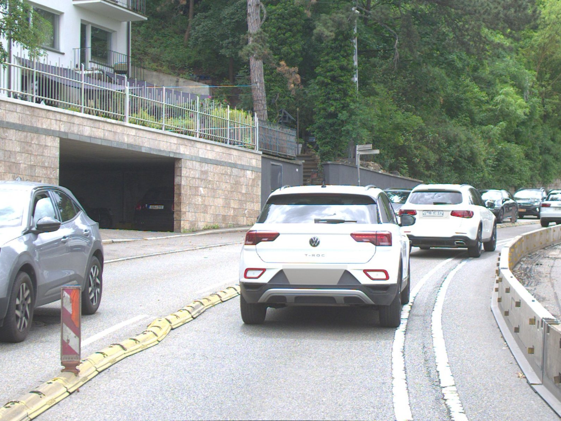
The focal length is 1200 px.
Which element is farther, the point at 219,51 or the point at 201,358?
the point at 219,51

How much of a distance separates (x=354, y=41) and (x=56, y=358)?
3693 centimetres

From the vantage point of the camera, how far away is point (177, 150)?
1346 inches

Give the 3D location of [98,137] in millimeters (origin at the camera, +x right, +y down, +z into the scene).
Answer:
(-4609, -1834, 30338)

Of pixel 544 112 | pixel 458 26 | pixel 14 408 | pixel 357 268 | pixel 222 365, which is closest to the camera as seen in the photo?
pixel 14 408

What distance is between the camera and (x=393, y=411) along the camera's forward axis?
8.45m

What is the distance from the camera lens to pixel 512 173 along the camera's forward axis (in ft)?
223

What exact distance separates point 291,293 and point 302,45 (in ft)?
124

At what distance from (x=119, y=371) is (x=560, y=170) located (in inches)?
2814

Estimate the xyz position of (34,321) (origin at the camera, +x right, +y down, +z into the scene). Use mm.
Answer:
(-2399, 1079, 11694)

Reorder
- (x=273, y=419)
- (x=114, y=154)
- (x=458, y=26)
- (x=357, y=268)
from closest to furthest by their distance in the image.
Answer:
(x=273, y=419), (x=357, y=268), (x=114, y=154), (x=458, y=26)

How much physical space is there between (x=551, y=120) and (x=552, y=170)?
387cm

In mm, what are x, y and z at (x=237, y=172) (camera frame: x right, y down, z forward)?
(-1345, -1175, 37804)

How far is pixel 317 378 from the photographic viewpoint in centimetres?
985

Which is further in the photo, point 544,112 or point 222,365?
point 544,112

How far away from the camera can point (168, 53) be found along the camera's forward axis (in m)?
57.5

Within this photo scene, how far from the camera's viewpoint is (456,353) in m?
11.4

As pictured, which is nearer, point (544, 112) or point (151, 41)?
point (151, 41)

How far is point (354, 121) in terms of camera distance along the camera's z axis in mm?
46275

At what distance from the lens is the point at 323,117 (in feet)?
153

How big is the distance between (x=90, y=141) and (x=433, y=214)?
949 cm

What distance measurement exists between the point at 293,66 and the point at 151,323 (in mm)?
30240

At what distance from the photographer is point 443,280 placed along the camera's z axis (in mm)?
20024
